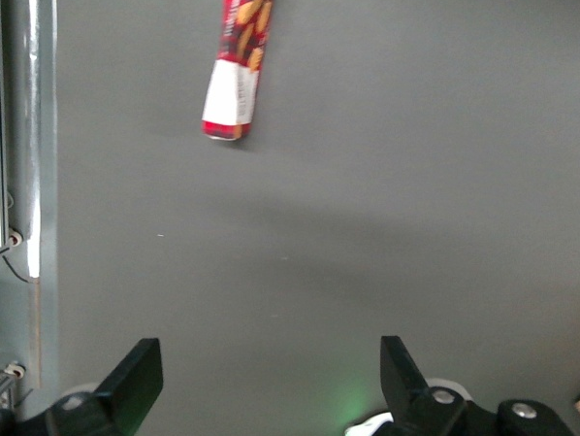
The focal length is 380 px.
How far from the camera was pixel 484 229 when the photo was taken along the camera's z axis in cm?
60.0

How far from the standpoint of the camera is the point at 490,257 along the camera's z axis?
0.61 m

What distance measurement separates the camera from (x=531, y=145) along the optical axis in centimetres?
55.6

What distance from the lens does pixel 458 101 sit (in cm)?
54.4

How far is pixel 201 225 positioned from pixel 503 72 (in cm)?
51.2

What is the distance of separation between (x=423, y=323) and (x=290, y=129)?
0.41m

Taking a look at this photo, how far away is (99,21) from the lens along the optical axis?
53.8cm

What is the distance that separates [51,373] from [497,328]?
33.27 inches

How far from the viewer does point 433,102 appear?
54.6cm

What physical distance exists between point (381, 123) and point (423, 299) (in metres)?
0.31

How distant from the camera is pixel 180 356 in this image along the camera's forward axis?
27.96 inches

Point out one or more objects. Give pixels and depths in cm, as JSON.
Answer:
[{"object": "box", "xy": [239, 62], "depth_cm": 46.4}]

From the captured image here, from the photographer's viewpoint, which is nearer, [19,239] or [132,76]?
[132,76]

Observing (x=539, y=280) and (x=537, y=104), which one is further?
(x=539, y=280)

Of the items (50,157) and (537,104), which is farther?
(50,157)

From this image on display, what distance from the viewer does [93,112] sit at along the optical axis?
578 mm

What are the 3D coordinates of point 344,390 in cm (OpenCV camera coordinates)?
(10.5, 33.0, 71.3)

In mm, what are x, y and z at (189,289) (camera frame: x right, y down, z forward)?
(-177, 127, 665)
